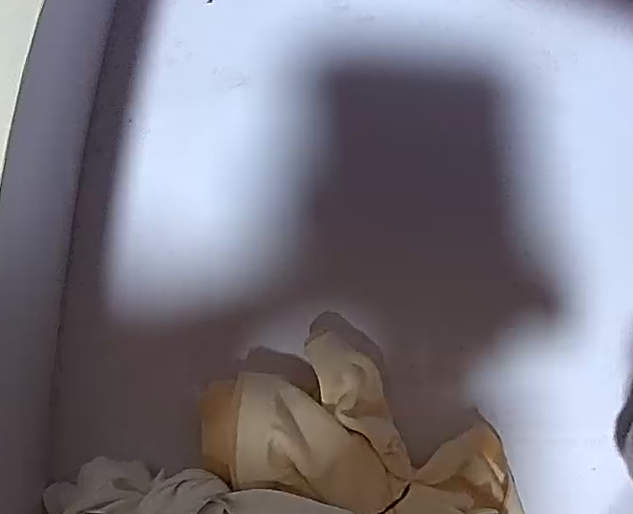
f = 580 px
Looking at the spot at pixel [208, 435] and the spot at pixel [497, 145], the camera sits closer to the spot at pixel [208, 435].
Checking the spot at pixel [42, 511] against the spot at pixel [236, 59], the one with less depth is the spot at pixel [42, 511].
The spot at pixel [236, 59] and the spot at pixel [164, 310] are 9.5 centimeters apart.
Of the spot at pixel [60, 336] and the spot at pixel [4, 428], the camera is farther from the spot at pixel [60, 336].
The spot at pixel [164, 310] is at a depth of 19.1 centimeters.
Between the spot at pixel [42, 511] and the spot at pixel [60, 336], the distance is 6.2 centimeters.
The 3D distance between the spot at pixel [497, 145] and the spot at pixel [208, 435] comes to 15.1 centimeters.
